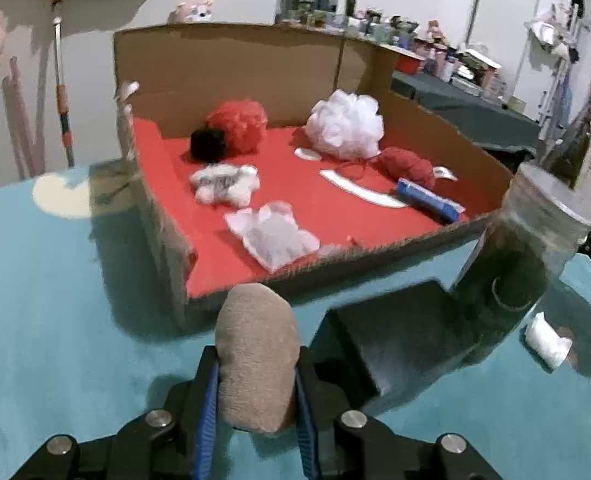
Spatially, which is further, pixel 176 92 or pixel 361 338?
pixel 176 92

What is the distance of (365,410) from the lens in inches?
4.74

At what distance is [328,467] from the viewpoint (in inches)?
2.47

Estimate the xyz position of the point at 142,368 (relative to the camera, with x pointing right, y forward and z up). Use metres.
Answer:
(-0.080, 0.154, -0.068)

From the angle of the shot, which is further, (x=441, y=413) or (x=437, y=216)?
(x=437, y=216)

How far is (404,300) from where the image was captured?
0.458ft

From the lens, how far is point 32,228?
0.216 metres

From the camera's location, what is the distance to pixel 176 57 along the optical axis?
11.79 inches

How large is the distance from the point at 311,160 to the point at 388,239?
13.9 cm

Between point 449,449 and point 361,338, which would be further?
point 361,338

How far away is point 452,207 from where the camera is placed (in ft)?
1.059

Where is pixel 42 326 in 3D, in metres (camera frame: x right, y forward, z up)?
(-0.153, 0.155, -0.050)

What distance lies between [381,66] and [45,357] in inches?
19.83

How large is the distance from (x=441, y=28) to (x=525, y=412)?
2025 millimetres

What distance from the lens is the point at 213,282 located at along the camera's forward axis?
0.634ft

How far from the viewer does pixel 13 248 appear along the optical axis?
19.5 centimetres

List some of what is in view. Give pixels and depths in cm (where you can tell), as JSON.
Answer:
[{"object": "tan fuzzy roll", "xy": [257, 357], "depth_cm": 9.8}, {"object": "red yarn ball", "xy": [404, 163], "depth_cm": 35.9}, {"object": "white soft roll", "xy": [546, 343]}, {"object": "red pouf", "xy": [238, 123], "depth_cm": 31.7}, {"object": "cardboard box", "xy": [308, 269], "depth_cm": 18.4}, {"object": "black box", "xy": [391, 336], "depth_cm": 12.4}]

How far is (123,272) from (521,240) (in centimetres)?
24.4
